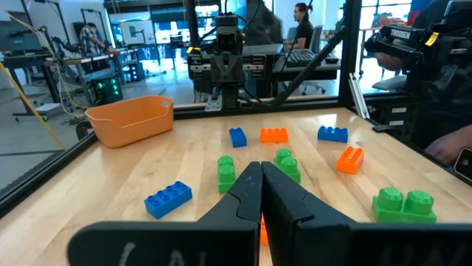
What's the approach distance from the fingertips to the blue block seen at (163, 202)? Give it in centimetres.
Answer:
~19.1 centimetres.
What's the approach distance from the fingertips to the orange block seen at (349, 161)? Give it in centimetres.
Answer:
~27.3 centimetres.
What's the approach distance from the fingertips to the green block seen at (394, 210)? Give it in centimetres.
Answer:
~15.2 centimetres.
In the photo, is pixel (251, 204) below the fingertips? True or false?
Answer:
True.
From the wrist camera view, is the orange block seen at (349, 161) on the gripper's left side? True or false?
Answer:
False.
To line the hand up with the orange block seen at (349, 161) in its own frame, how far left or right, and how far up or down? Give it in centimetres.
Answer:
18.1 centimetres right / 12.6 centimetres down.
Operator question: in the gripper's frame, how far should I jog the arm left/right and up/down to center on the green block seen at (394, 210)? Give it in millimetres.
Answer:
186 millimetres right / 136 millimetres down.
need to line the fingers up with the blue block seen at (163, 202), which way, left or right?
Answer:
Left.
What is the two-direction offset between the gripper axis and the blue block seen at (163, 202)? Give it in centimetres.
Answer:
11.8 centimetres left / 15.1 centimetres down.
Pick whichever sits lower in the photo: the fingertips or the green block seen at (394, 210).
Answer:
The green block seen at (394, 210).
